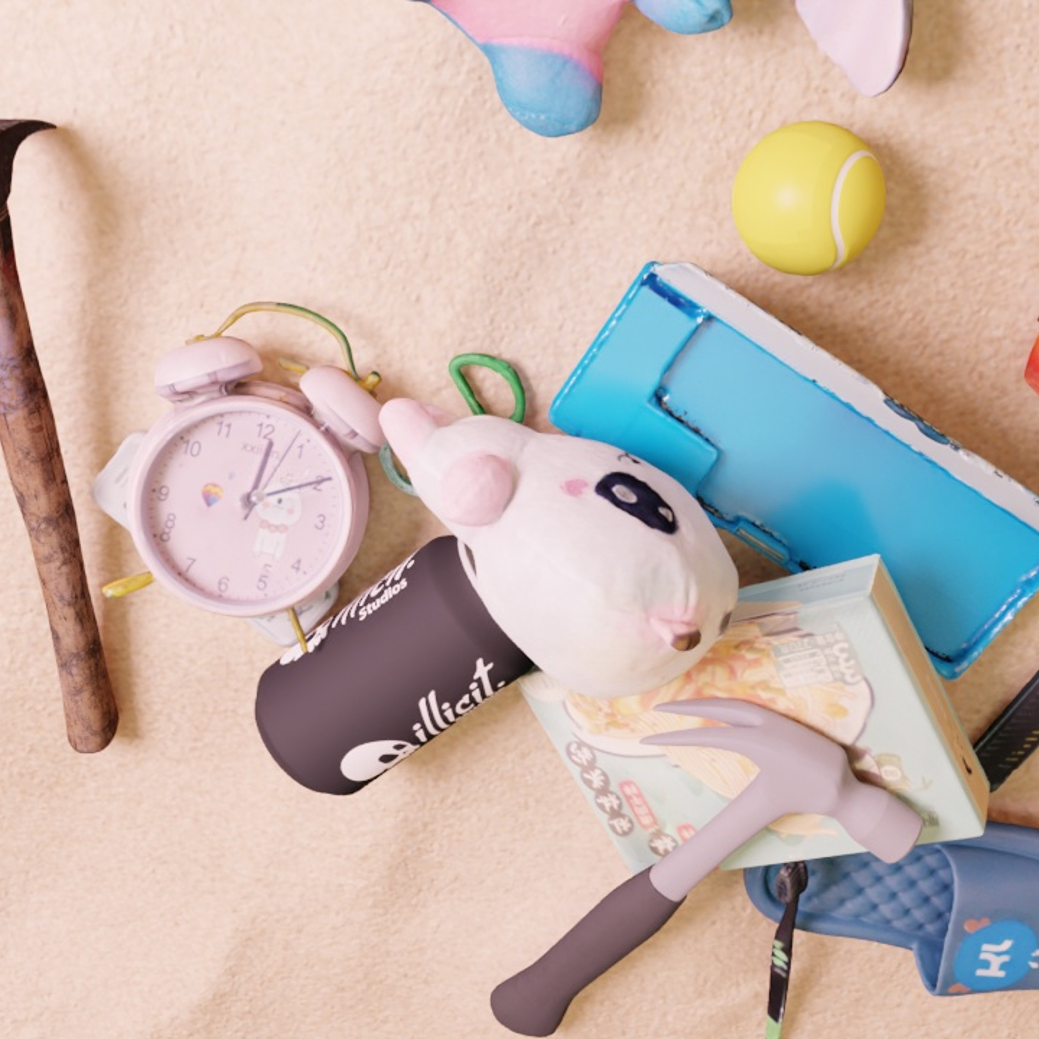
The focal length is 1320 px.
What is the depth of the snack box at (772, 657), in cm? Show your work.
Edge pixels: (599, 818), (940, 680)
Physical span ≈ 18.2 cm
Span in pixels = √((940 − 599)² + (818 − 680)²) = 368 px
Distance from the camera = focal length × physical span / span in pixels = 1320 × 18.2 / 368 = 65.3 cm
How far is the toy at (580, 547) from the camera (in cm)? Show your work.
Edge pixels: (411, 398), (590, 697)
Physical span ≈ 15.5 cm
Span in pixels = √((590 − 411)² + (697 − 398)²) = 348 px
Distance from the camera = focal length × physical span / span in pixels = 1320 × 15.5 / 348 = 58.8 cm
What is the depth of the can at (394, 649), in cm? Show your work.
Edge pixels: (269, 753), (484, 603)
Physical span ≈ 13.2 cm
Span in pixels = √((484 − 269)² + (753 − 603)²) = 262 px
Distance from the camera = focal length × physical span / span in pixels = 1320 × 13.2 / 262 = 66.5 cm
